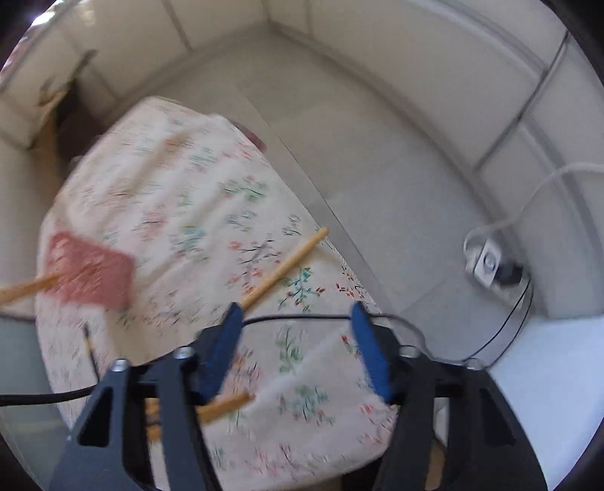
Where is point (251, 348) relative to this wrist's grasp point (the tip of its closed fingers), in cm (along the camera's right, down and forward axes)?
(-4.4, 5.5, 6.9)

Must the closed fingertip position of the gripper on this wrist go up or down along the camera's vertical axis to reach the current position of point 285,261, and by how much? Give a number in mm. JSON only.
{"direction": "up", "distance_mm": 26}

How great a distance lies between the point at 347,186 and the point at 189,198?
371 mm

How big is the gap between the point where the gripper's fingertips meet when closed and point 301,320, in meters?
0.074

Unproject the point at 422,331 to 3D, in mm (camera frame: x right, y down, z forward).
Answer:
(261, 170, 415)

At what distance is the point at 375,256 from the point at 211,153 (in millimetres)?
367

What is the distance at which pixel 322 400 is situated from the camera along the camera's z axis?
0.582 feet

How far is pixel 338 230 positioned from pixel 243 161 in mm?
292

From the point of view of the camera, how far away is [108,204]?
10.25 inches

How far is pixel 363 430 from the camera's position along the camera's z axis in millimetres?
163

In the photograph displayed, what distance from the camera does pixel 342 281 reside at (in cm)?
20.7

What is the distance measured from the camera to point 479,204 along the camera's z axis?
0.457m

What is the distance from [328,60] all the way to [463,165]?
62.8cm

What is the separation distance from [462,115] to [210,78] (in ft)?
3.042

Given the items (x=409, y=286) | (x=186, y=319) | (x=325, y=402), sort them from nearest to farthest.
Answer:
(x=325, y=402) → (x=186, y=319) → (x=409, y=286)

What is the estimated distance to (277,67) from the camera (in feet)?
2.249

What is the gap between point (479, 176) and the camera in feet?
1.305

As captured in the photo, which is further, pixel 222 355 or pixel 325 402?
pixel 325 402

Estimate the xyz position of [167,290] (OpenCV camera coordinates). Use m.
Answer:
(-0.143, 0.044, 0.223)

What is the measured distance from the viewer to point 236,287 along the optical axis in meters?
0.214

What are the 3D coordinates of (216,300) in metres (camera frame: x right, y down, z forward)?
(-0.079, 0.049, 0.213)

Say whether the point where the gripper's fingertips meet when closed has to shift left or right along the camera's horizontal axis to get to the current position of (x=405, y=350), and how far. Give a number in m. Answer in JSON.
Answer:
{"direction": "right", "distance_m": 0.039}

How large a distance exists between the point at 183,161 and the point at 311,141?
38.8 centimetres

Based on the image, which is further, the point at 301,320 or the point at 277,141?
the point at 277,141

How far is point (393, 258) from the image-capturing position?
462mm

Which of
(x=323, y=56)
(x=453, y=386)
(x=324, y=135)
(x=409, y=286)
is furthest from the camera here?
(x=323, y=56)

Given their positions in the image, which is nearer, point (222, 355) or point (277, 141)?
point (222, 355)
